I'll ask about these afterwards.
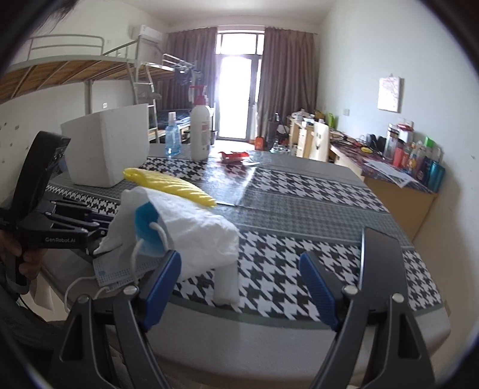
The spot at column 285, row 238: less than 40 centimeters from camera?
Yes
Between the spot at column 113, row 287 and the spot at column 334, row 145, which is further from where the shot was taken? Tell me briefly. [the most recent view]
It would be the spot at column 334, row 145.
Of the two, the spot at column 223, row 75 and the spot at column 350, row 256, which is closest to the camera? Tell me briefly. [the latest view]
The spot at column 350, row 256 is nearer.
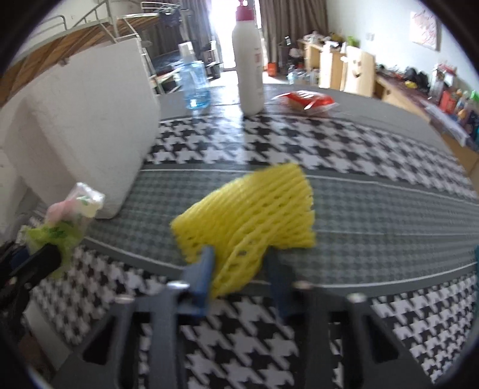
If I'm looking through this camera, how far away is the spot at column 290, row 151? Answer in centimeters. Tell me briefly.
That's 19.1 centimeters.
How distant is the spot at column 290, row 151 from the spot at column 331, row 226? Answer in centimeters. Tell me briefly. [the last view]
Straight line: 9.7 centimeters.
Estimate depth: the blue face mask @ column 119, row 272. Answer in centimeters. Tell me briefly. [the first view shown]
Estimated at 15.0 centimeters.
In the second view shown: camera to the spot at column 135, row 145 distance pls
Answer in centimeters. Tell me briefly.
19.2 centimeters or so.
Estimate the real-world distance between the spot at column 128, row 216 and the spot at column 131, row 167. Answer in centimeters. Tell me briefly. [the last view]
That's roughly 6.4 centimeters.
